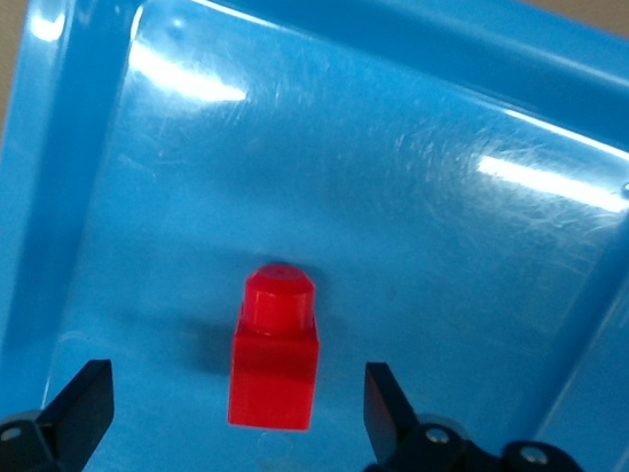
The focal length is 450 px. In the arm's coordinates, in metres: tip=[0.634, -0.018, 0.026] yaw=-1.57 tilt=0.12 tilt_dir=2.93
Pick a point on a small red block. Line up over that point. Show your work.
Small red block: at (274, 355)
Spot straight below the gripper: (238, 390)
Gap right in the picture ≈ 0.014 m
Gap up in the picture ≈ 0.015 m
Picture right, in the arm's axes = (cos(yaw), sin(yaw)) = (cos(-1.57), sin(-1.57)) = (0.001, -1.000)
Picture up, in the arm's axes = (-sin(yaw), cos(yaw)) = (1.000, 0.001)
Move = gap right × picture right + gap up × picture up = 0.014 × (0.001, -1.000) + 0.015 × (1.000, 0.001) = (0.015, -0.014) m
New position = tip + move = (0.634, -0.018) + (0.015, -0.014) = (0.649, -0.032) m
Length of the move = √(0.015² + (-0.014)²) = 0.021 m
Lined up to begin with (within 0.02 m)? 0.021 ≥ 0.02, so no
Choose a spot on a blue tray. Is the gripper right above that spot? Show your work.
Blue tray: at (354, 149)
Spot straight below the gripper: (238, 390)
Gap right in the picture ≈ 0.045 m
Gap up in the picture ≈ 0.087 m
Picture right, in the arm's axes = (cos(yaw), sin(yaw)) = (cos(-1.57), sin(-1.57)) = (0.001, -1.000)
Picture up, in the arm's axes = (-sin(yaw), cos(yaw)) = (1.000, 0.001)
Move = gap right × picture right + gap up × picture up = 0.045 × (0.001, -1.000) + 0.087 × (1.000, 0.001) = (0.087, -0.045) m
New position = tip + move = (0.634, -0.018) + (0.087, -0.045) = (0.721, -0.063) m
Length of the move = √(0.087² + (-0.045)²) = 0.098 m
Lined up (within 0.02 m)? 0.098 ≥ 0.02, so no
